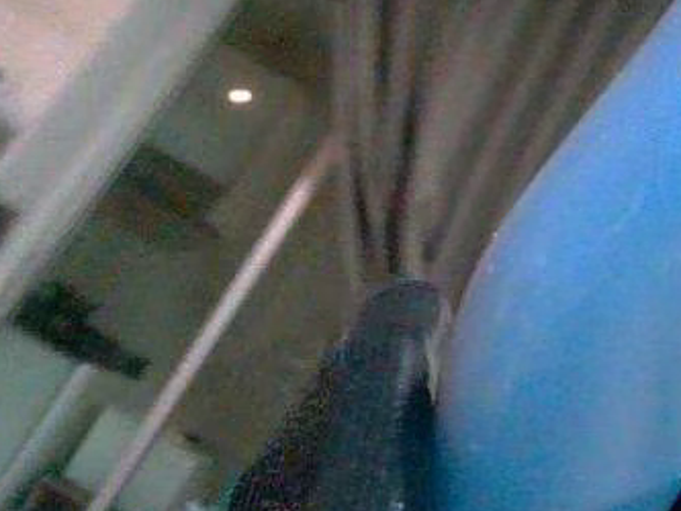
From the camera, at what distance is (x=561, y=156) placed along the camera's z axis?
0.206 ft

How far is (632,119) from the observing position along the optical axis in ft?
0.190

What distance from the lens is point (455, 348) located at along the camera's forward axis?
2.67 inches

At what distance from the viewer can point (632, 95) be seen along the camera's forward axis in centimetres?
5.9

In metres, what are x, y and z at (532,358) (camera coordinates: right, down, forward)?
(0.014, 0.008, 0.061)

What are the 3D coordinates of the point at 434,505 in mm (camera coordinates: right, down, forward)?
(8, 20, 68)

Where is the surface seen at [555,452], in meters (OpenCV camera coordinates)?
(0.016, 0.015, 0.062)

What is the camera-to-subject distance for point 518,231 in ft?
0.208

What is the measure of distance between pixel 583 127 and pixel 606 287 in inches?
0.51

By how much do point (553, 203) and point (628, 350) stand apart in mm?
12

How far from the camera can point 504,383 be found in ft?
0.205

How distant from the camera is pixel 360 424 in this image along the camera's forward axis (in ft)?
0.214

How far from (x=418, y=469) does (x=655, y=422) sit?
1.8cm

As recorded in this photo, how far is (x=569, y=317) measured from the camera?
0.193 feet

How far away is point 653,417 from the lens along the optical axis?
5.9 cm
